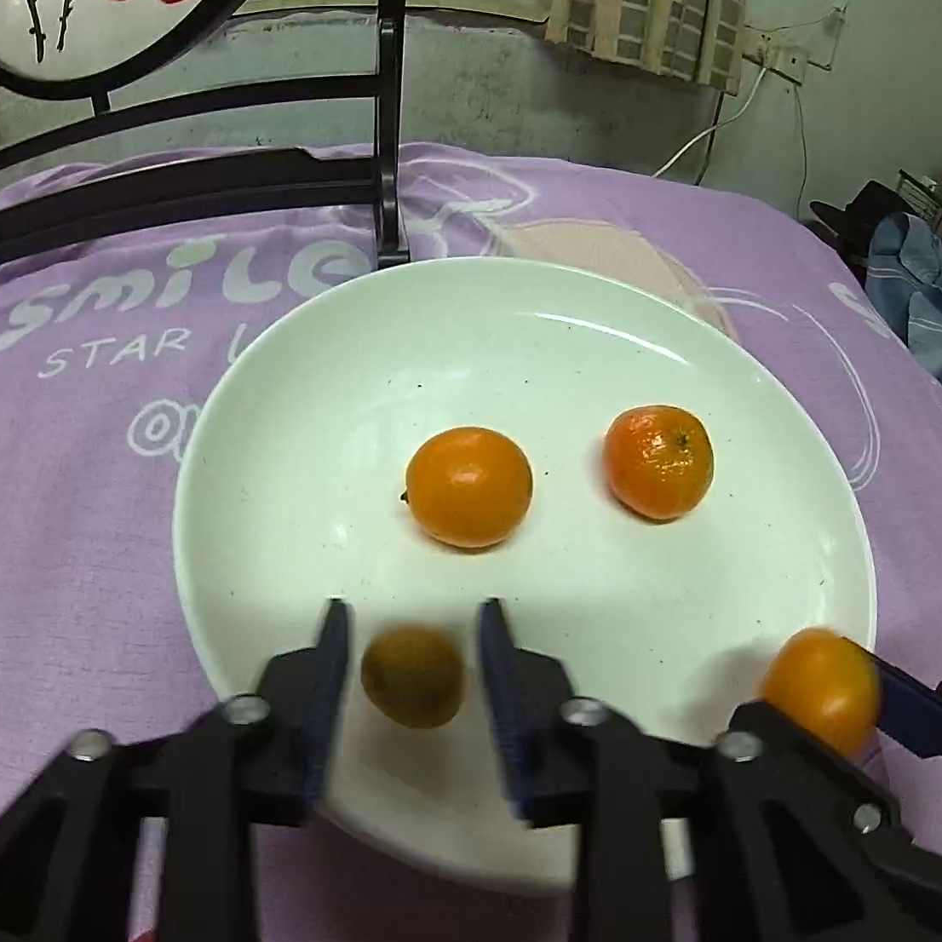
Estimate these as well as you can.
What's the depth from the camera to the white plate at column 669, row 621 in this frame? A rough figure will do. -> 16cm
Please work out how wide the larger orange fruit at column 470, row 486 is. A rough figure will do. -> 4cm
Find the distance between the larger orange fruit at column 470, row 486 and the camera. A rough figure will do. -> 15cm
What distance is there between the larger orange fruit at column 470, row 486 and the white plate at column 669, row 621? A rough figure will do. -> 8cm
